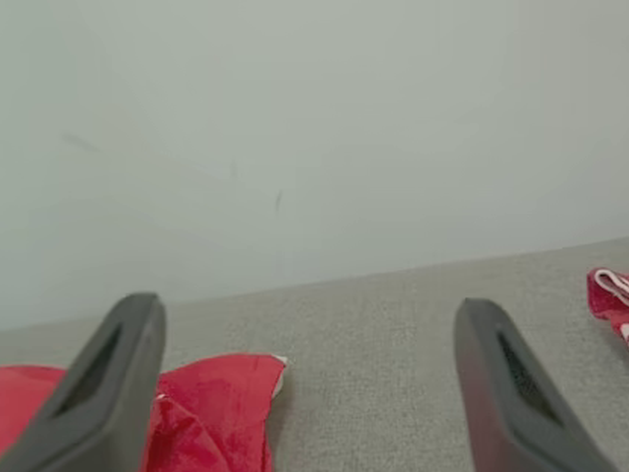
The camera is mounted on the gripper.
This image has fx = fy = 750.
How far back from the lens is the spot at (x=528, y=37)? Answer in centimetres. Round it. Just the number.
62

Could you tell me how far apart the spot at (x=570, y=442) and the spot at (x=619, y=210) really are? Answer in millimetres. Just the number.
624

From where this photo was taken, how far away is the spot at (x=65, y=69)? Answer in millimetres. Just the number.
678

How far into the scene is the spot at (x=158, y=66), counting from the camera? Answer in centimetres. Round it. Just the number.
67

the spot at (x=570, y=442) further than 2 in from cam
Yes.

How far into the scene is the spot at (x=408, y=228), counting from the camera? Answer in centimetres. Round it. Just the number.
69

